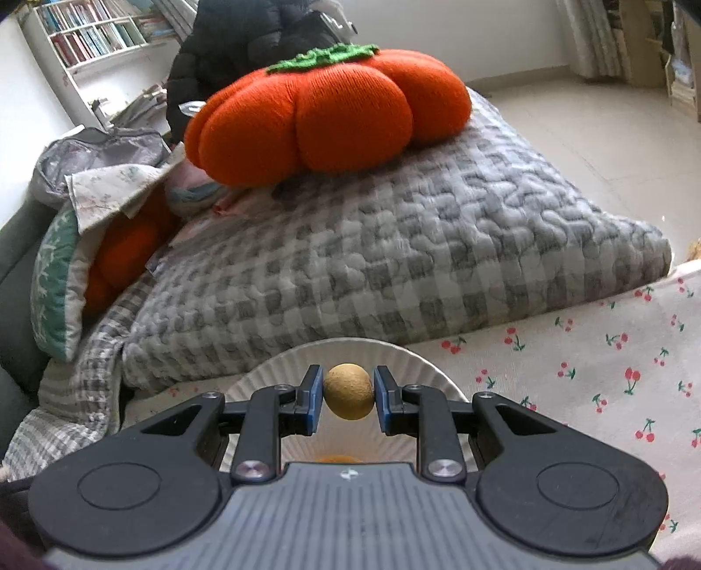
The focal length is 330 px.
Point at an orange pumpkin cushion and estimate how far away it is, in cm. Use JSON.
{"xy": [329, 110], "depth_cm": 25.7}
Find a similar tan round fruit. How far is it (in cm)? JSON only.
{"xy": [348, 391], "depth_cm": 12.4}
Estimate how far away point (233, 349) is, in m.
0.286
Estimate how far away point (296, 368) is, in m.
0.224
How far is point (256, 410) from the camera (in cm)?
8.2
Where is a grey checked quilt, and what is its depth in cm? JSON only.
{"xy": [394, 263], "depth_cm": 22.9}
